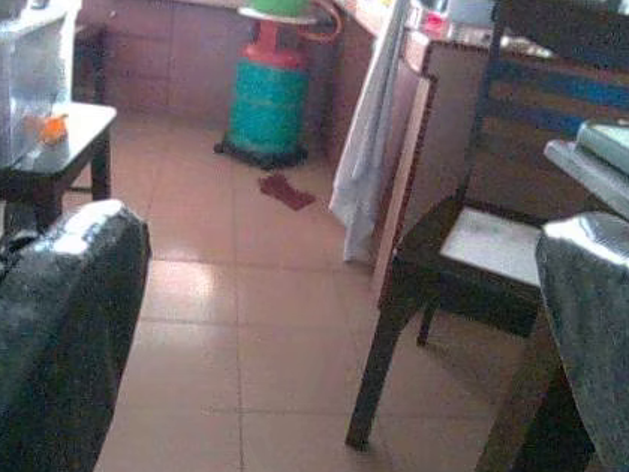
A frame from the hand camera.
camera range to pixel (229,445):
1.091 m.
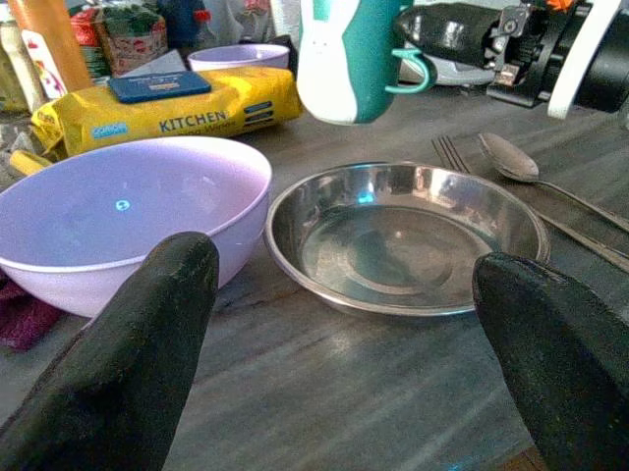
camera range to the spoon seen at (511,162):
0.331 m.
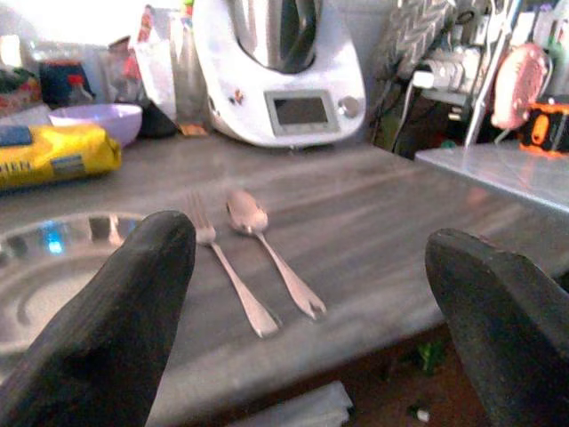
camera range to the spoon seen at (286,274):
0.293 m.
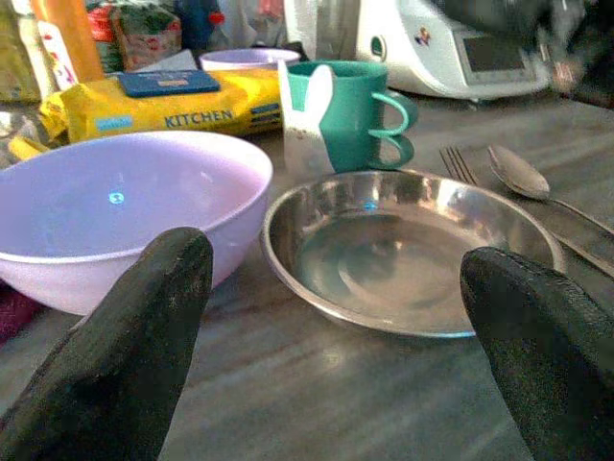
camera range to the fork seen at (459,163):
0.362 m.
